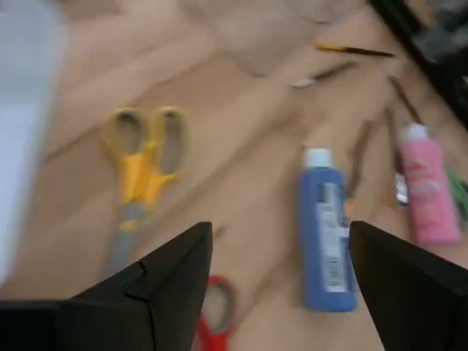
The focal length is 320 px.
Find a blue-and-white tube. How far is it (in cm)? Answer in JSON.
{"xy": [322, 229], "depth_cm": 29.9}
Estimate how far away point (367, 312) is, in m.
0.34
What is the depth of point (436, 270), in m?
0.07
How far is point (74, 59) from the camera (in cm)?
28.1
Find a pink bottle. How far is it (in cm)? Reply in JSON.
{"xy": [424, 190], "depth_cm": 40.1}
